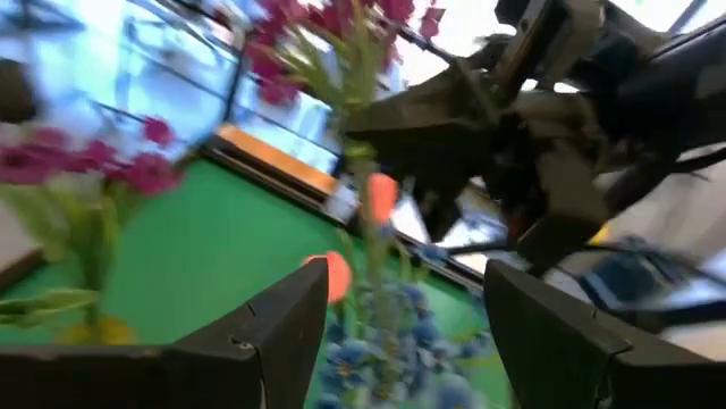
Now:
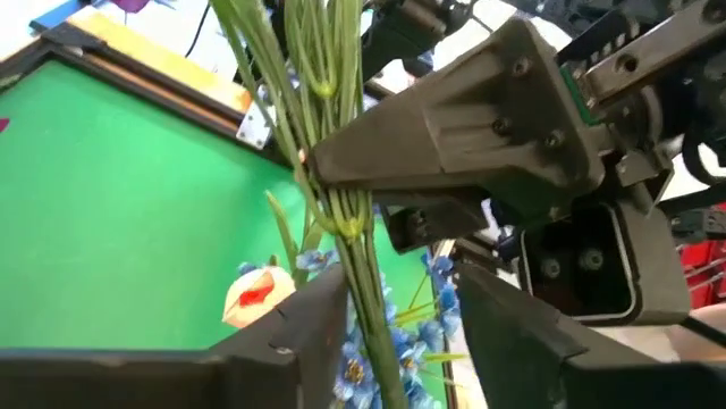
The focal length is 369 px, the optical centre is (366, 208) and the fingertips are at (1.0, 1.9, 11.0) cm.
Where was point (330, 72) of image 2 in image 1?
[356, 95]
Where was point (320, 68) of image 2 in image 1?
[351, 94]
